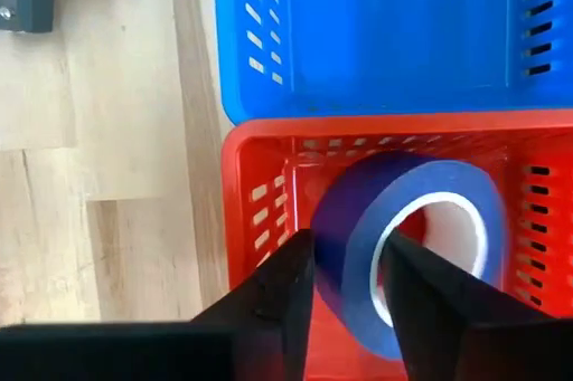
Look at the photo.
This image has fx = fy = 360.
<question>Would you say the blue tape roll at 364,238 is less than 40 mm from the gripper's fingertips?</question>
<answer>yes</answer>
